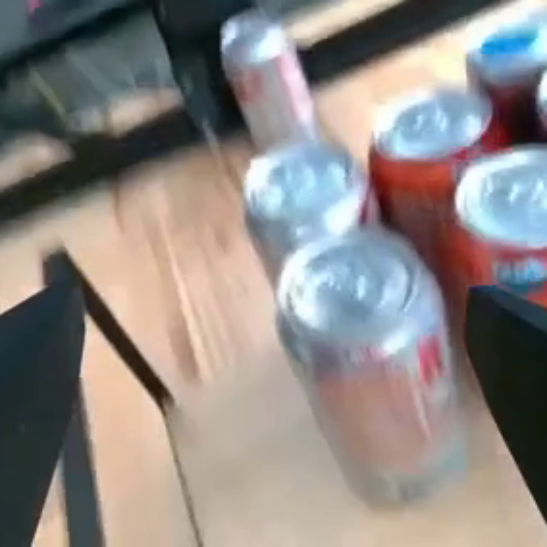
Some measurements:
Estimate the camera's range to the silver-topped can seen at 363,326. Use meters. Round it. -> 0.22 m
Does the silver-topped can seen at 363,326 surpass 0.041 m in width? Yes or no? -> Yes
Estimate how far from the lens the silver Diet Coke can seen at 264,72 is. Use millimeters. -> 556 mm
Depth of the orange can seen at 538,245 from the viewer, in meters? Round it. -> 0.22 m
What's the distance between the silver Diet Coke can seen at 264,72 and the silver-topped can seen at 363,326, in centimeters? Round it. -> 37 cm
